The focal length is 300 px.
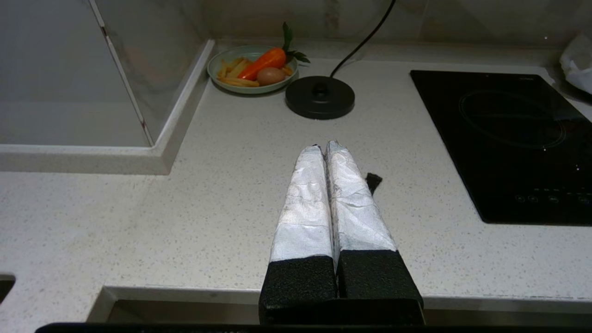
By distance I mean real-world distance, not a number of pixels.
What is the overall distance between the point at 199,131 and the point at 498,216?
48.4cm

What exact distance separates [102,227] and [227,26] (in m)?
0.525

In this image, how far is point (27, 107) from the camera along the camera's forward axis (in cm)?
38.5

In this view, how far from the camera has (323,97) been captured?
58.7 cm

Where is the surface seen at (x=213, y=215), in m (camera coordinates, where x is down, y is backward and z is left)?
(0.061, -0.406, 0.112)

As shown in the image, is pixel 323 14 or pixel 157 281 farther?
pixel 323 14

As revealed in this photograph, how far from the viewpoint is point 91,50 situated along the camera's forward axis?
333 mm

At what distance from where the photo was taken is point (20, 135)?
41.6 centimetres

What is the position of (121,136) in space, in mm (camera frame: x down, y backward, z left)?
(-47, -419, 245)

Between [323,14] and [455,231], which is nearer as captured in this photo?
[455,231]

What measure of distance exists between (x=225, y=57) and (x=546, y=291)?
2.291ft

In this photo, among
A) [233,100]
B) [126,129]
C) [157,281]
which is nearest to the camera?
[157,281]

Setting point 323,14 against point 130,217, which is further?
point 323,14

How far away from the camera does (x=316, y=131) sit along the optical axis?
541 millimetres

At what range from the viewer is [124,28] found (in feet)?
1.155

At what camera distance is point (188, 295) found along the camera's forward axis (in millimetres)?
345

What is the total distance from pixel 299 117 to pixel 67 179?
0.383 meters

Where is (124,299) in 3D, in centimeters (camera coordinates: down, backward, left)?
(15.3, -35.2, 20.3)

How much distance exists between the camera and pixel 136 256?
36.1 cm

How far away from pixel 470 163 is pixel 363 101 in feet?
0.766

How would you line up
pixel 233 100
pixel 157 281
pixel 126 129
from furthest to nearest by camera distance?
pixel 233 100 > pixel 126 129 > pixel 157 281

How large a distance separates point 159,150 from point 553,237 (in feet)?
1.820

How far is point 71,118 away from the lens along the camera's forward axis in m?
0.397
